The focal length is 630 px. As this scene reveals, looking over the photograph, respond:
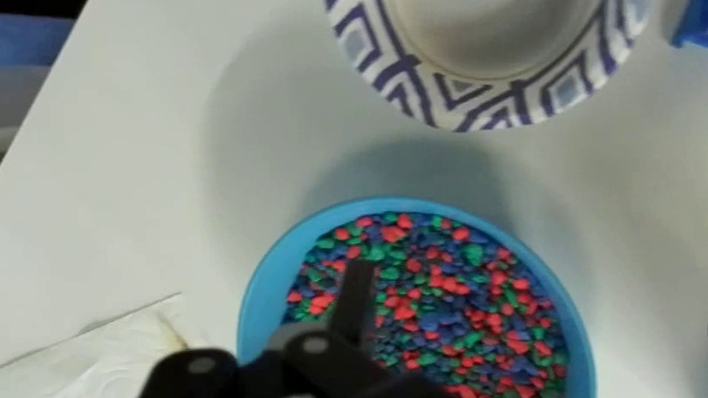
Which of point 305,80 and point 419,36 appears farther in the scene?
point 305,80

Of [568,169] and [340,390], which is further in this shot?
[568,169]

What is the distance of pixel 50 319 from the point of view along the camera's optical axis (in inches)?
17.64

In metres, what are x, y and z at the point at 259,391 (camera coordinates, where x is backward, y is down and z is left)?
(-0.112, 0.034, 0.016)

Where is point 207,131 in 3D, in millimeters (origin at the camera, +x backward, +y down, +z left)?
(-378, -39, 84)

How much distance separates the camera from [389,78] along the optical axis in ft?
0.99

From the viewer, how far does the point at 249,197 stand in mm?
378

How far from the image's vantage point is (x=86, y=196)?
416 mm

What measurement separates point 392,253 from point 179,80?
0.17 metres

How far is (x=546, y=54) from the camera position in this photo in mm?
302

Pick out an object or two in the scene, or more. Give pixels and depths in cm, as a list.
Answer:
- blue bowl (268,288): 32.7 cm

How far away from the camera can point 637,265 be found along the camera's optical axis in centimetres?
31.3

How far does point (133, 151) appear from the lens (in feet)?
1.30

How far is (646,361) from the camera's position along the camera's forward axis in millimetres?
322

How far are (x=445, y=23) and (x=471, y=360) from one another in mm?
172

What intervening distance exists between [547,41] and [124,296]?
0.30 metres

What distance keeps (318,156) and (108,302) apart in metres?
0.18

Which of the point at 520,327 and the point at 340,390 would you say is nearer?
the point at 340,390
